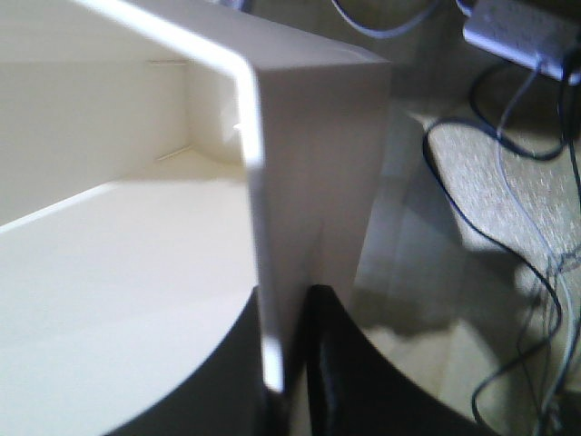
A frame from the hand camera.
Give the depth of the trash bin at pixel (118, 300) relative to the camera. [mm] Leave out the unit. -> 291
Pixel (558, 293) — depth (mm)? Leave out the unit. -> 751
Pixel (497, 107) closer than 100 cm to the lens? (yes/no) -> Yes.
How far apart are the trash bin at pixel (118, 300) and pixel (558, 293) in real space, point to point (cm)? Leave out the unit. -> 72.2
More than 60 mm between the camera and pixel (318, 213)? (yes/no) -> Yes.
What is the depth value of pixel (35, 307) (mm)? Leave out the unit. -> 276
